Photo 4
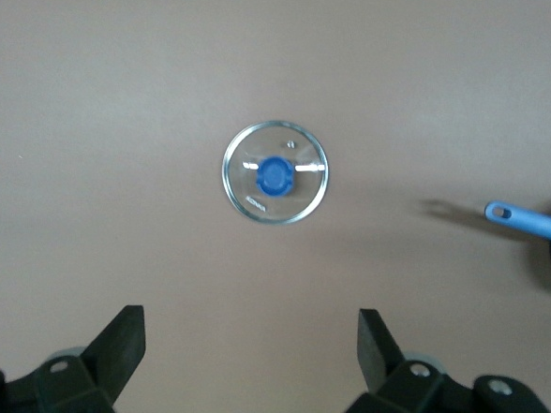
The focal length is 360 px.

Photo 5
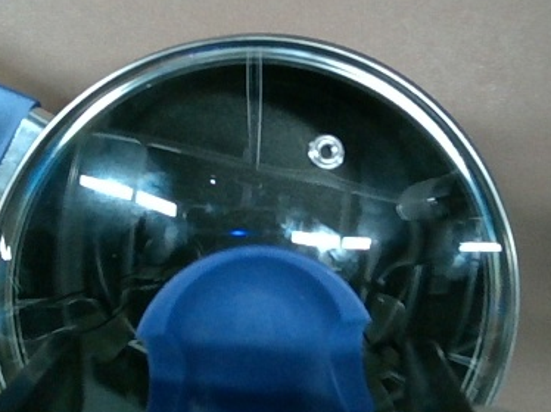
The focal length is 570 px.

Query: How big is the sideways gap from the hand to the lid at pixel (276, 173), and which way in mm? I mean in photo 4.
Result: right 13 millimeters
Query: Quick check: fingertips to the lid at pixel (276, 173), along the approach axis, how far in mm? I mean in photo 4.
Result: 389 millimeters
